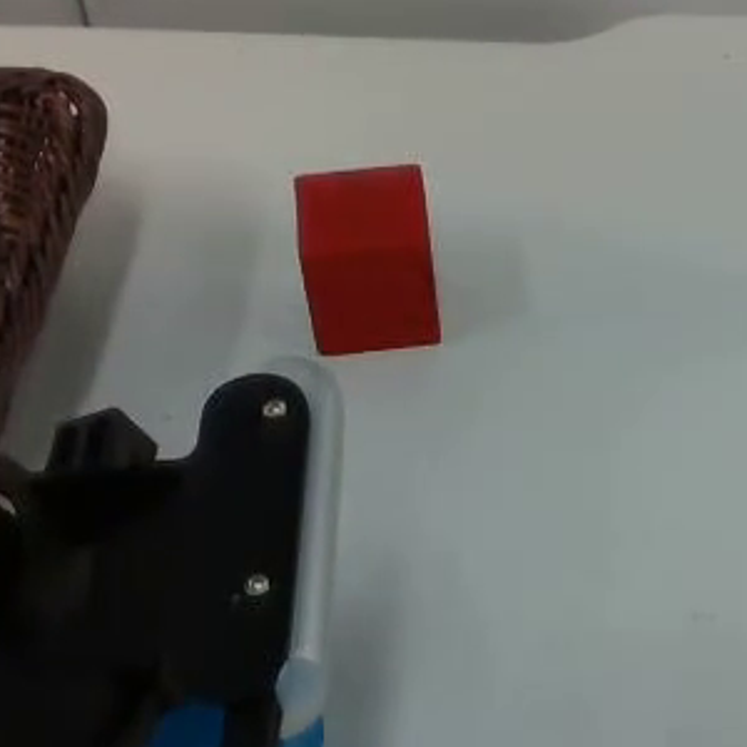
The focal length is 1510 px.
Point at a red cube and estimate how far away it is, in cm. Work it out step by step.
Position in the image: (364, 250)
Endpoints: (356, 169), (376, 350)
Apparent size = sqrt((376 - 356)^2 + (350 - 169)^2) = 182 px
Physical size ≈ 6.7 cm
Depth = focal length * physical size / apparent size = 1510 * 6.7 / 182 = 55.6 cm
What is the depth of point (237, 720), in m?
0.32
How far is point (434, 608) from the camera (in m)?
0.50
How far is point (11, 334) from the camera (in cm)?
50.0
